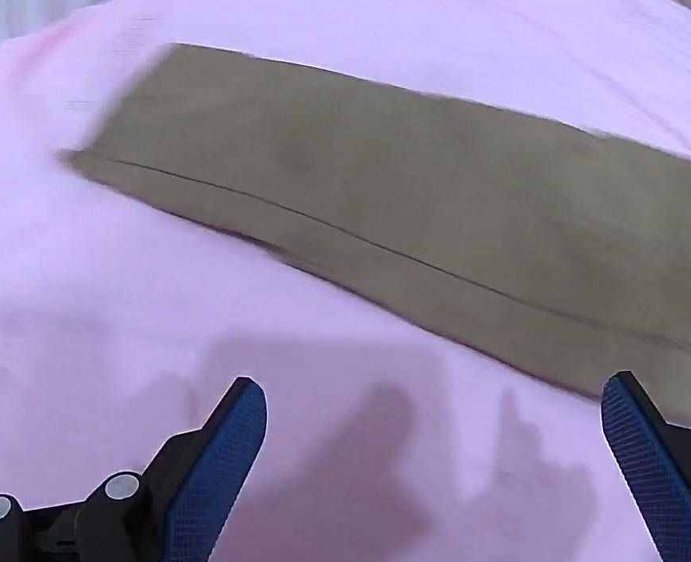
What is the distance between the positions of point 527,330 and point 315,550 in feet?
0.365

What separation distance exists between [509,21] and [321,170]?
0.190 meters

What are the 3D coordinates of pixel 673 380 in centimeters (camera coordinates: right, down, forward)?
(12.6, 4.1, 16.0)

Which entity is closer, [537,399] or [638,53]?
[537,399]

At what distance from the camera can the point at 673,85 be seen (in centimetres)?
28.7

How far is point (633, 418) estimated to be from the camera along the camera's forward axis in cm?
8.4

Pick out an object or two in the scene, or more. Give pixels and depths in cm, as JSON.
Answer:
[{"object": "pink sheet", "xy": [34, 357], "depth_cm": 16.6}]

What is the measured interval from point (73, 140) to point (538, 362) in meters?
0.246

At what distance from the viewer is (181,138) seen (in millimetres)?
224

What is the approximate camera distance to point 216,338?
177 mm

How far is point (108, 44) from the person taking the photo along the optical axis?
10.59 inches

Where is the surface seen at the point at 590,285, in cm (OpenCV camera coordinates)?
(9.9, 0.3, 18.5)

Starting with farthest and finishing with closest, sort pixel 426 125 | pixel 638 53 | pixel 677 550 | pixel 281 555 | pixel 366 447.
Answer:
pixel 638 53 > pixel 426 125 > pixel 366 447 > pixel 281 555 > pixel 677 550

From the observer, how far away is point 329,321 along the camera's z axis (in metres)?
0.183

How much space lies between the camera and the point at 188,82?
0.805 feet

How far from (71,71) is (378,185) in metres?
0.213

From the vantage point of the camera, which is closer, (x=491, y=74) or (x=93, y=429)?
(x=93, y=429)

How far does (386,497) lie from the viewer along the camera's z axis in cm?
15.0
